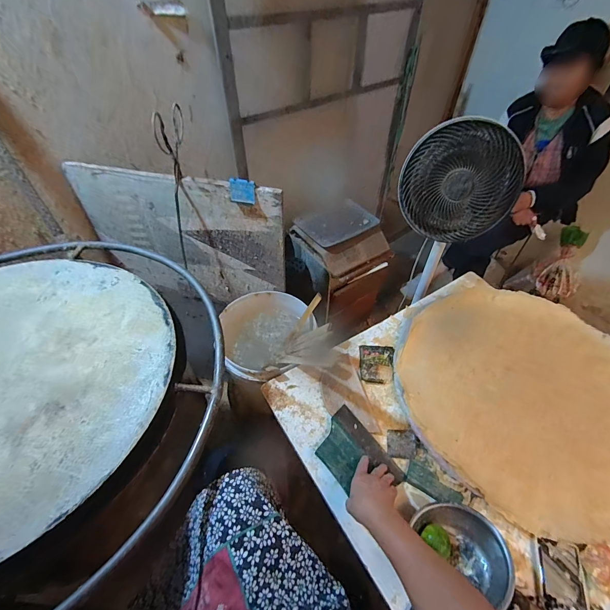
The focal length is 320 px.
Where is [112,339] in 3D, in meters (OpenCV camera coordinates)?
(-0.385, 0.073, 0.659)

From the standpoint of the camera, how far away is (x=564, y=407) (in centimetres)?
69.9

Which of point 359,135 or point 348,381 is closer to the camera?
point 348,381

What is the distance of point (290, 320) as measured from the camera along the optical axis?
1015mm

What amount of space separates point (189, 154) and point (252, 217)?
43.9 cm

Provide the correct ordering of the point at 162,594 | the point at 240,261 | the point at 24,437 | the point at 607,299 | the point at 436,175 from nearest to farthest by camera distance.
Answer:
the point at 24,437, the point at 162,594, the point at 436,175, the point at 240,261, the point at 607,299

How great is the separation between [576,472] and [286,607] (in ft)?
2.029

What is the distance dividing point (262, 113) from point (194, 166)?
11.80 inches

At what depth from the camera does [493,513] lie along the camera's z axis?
0.593 m

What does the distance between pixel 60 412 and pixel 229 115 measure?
97.0cm

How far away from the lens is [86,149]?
94.0 cm

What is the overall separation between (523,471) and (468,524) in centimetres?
17.1

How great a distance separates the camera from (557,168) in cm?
132.1

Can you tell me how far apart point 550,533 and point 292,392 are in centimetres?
57.2

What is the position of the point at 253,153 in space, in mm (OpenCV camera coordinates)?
(-182, -545, 1209)

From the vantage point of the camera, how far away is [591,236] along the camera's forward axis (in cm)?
165.7

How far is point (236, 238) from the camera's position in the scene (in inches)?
38.73

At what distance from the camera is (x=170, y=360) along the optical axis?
63.1cm

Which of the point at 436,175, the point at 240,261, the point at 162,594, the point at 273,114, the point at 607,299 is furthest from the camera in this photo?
the point at 607,299

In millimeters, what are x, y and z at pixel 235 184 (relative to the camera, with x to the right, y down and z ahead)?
(-175, -306, 858)

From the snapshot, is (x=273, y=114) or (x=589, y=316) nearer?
(x=273, y=114)

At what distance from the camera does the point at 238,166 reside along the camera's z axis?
1187mm

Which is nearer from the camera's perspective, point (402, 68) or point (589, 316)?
point (402, 68)
